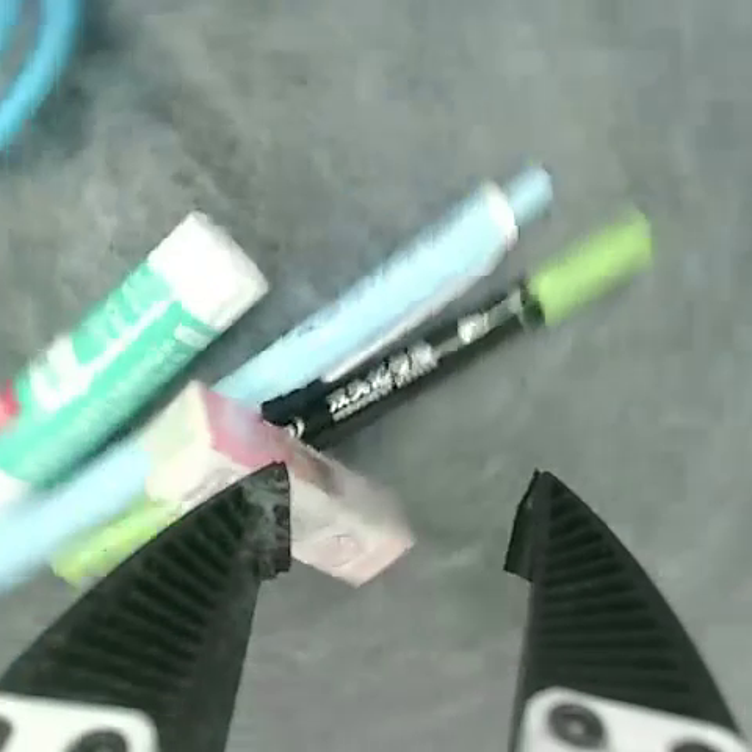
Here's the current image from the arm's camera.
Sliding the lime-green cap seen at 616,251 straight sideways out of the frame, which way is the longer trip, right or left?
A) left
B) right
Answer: A
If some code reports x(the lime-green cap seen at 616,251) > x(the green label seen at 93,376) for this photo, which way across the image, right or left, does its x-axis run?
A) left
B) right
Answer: B
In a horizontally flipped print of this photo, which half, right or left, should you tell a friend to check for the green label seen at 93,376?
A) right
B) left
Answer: A
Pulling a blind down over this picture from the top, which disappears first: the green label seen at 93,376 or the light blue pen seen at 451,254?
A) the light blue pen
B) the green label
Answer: A
